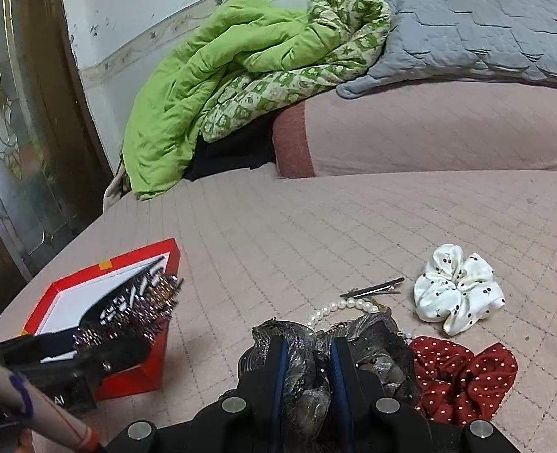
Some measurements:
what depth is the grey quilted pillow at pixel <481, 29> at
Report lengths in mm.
Roughly 458 millimeters.
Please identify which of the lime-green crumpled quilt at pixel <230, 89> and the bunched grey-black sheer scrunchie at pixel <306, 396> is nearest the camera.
The bunched grey-black sheer scrunchie.
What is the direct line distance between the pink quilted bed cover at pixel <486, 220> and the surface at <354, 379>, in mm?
Roughly 381 millimeters.
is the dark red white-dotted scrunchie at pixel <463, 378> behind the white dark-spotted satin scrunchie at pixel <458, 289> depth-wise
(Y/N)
N.
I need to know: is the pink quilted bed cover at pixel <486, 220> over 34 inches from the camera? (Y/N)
N.
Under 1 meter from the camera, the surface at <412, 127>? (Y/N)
Y.
